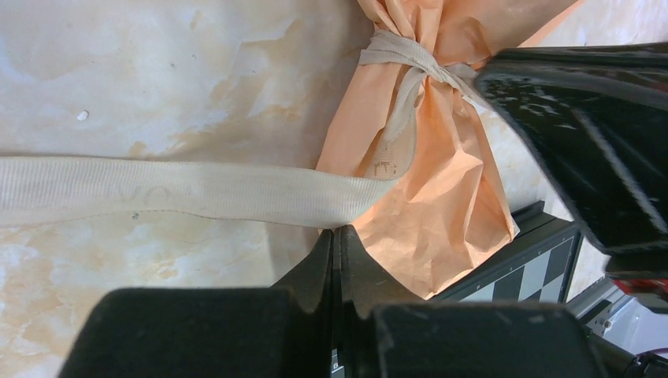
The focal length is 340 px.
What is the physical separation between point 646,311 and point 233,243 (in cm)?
84.4

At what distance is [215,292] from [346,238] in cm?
9.4

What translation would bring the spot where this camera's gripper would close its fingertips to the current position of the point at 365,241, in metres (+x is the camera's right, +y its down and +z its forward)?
(0.012, 0.005, 0.008)

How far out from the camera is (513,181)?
275mm

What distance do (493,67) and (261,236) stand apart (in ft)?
0.399

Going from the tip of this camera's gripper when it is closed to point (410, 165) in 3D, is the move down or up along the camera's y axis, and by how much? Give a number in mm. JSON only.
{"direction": "up", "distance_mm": 29}

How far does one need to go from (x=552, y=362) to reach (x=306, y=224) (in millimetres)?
113

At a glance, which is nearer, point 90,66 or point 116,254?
point 90,66

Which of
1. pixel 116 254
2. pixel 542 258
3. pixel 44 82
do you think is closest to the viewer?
pixel 44 82

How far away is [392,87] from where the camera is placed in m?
0.131

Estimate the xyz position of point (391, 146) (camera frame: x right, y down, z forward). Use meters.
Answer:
(0.020, -0.016, 0.133)

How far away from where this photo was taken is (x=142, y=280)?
0.458 feet

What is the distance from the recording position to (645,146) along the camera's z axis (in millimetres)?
99

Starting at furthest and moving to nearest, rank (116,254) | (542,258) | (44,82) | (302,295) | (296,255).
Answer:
(542,258)
(296,255)
(116,254)
(44,82)
(302,295)

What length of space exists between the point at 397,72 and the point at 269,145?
0.063 m

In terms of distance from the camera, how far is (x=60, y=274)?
0.123 metres

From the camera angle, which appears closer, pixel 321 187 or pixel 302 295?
pixel 302 295

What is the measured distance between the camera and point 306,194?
5.18 inches

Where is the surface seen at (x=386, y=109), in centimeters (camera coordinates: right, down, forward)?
(1.8, -3.0, 13.0)

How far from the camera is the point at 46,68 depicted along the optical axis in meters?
0.105

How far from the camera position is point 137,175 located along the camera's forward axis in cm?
12.4

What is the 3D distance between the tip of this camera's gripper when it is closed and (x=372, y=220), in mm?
17

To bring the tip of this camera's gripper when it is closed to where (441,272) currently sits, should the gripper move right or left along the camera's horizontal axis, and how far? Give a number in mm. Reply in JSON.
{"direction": "right", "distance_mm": 51}

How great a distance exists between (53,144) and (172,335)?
0.116m

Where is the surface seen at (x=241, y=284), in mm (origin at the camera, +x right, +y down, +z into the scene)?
(-48, 47, 165)

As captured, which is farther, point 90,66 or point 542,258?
point 542,258

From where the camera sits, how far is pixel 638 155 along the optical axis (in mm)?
101
